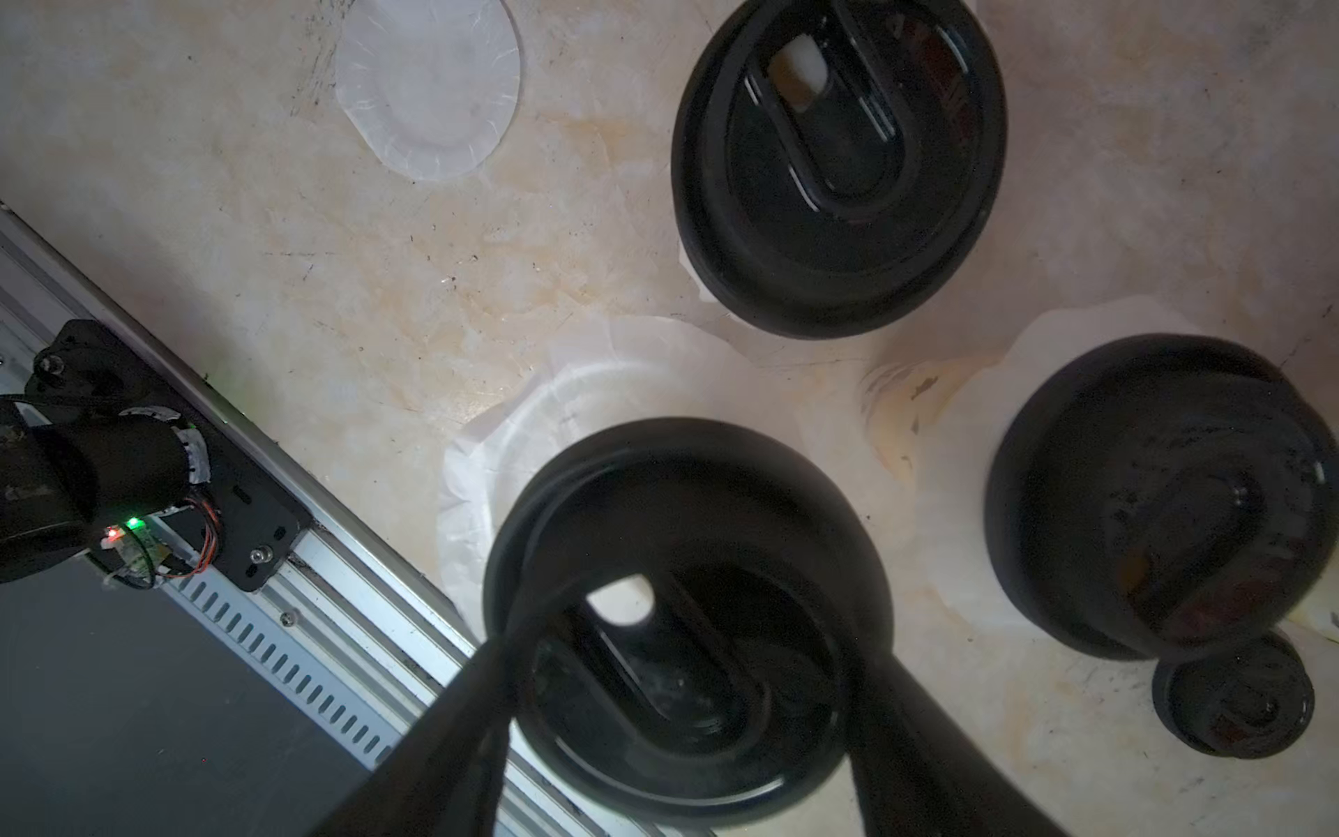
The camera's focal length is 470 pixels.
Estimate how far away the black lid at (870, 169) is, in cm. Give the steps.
Actual span: about 8.3 cm
Edges: (672, 169), (1001, 169)
Span in pixels = 1001 - 672 = 329 px
Depth = focal length * actual span / span in pixels = 470 * 8.3 / 329 = 11.9 cm
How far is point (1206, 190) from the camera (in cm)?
28.3
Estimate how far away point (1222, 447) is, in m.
0.120
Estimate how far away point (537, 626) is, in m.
0.084
